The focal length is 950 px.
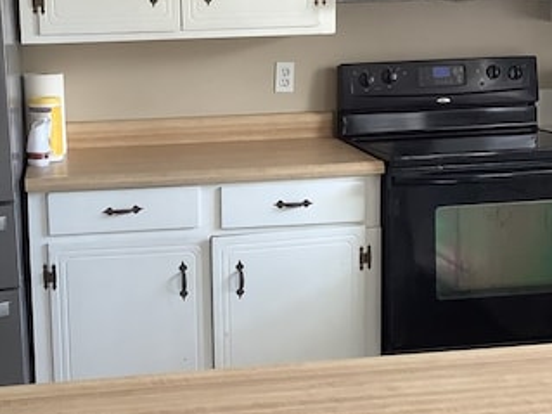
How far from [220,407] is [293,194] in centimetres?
187

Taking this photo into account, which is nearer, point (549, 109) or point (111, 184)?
point (111, 184)

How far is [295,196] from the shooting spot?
294 cm

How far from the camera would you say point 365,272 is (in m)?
3.04

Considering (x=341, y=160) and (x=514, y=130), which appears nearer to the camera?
(x=341, y=160)

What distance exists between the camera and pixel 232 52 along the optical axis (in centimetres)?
341

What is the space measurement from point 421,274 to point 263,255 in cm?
50

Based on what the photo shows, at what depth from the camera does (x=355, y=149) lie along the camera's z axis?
3229mm

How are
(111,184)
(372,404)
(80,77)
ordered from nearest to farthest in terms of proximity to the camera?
(372,404) < (111,184) < (80,77)

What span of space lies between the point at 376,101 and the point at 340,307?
0.84 m

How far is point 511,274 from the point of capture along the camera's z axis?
311cm

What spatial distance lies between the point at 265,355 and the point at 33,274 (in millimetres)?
770

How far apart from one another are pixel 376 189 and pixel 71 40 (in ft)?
3.55

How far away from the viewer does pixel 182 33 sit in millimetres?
3082

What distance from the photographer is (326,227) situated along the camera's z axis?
2.98 meters

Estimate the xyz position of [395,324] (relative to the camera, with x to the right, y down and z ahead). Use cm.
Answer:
(37, 37, 303)

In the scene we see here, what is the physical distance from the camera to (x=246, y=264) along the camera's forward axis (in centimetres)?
295

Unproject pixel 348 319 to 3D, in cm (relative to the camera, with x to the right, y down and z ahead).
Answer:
(23, 36, 305)

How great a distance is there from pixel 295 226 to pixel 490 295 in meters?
0.67

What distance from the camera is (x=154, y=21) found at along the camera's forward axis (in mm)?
3037

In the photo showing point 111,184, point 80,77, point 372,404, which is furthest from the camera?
point 80,77

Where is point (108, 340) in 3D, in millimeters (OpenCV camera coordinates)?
(-517, 410, 2912)

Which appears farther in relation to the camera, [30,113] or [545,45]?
[545,45]
